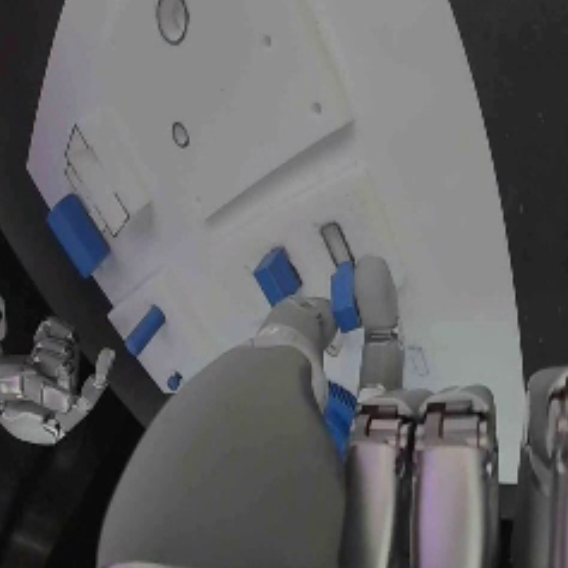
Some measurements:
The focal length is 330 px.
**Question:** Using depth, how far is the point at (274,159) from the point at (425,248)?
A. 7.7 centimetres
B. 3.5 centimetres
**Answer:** A. 7.7 centimetres

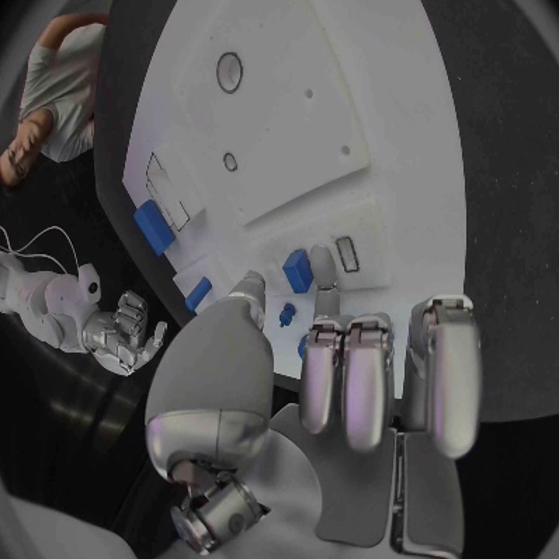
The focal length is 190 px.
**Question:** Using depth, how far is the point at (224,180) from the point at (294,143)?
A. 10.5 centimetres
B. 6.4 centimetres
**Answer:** B. 6.4 centimetres

